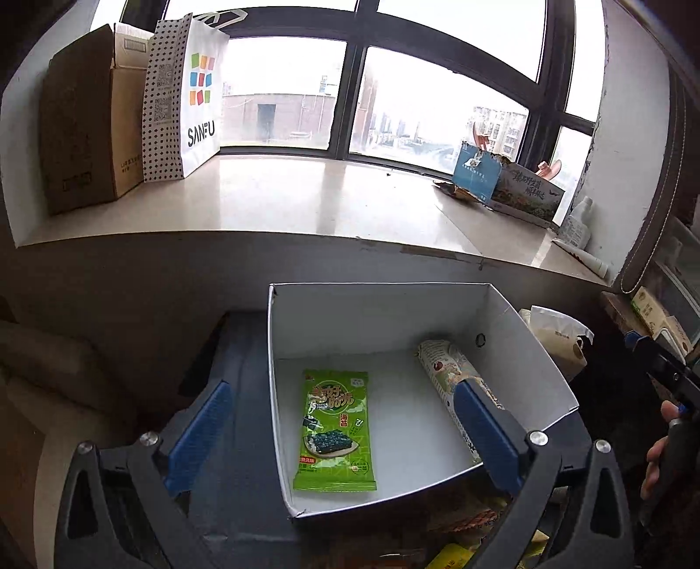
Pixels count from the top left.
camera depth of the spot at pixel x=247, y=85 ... 57 cm
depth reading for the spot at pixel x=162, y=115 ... 35 cm
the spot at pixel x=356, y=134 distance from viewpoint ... 73 cm
